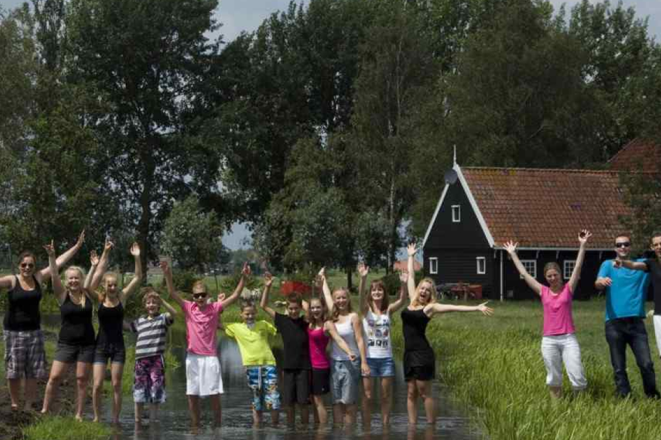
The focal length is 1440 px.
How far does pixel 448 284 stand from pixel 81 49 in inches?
1000

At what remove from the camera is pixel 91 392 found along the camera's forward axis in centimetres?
1923

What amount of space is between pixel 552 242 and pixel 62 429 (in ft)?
153

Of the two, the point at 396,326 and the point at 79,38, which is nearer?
the point at 396,326

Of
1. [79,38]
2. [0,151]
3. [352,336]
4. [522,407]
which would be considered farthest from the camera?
[79,38]

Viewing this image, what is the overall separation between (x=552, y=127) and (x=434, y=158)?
5.75 metres

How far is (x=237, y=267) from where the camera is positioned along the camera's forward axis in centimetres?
7496

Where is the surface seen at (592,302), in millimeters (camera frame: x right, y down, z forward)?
(10330, 3240, 56922)

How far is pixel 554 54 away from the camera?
67.6m

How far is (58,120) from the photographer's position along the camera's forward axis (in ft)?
202

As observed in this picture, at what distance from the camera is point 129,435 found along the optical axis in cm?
1532

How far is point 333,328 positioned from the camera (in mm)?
16461

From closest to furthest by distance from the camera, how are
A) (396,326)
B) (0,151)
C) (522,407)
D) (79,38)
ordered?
(522,407) → (396,326) → (0,151) → (79,38)

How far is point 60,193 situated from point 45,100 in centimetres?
734

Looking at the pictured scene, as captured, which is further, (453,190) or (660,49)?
(660,49)

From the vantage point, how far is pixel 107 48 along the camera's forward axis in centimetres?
7491

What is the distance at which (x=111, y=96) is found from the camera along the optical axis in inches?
3017

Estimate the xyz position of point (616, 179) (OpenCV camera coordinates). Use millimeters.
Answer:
(12513, -1796, 63145)

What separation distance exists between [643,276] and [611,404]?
3.55 m

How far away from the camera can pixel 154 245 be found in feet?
260

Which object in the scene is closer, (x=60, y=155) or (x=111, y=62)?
(x=60, y=155)

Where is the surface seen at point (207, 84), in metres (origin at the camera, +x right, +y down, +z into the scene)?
(-6.67, -7.35, 77.60)

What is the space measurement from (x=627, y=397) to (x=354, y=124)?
64001mm
